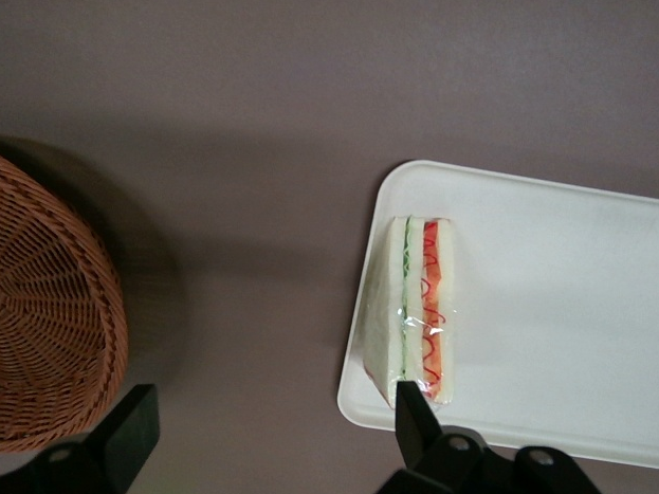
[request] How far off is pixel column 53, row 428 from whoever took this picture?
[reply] It's roughly 37.0 cm from the lens.
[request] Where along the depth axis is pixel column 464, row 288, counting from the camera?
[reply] Estimated at 36.2 cm.
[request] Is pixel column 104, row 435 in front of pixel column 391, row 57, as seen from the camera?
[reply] Yes.
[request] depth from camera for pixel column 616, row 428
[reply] Pixel column 616, row 428 sits about 40.9 cm away.
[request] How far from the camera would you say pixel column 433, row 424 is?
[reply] Pixel column 433, row 424 sits about 11.6 cm away.
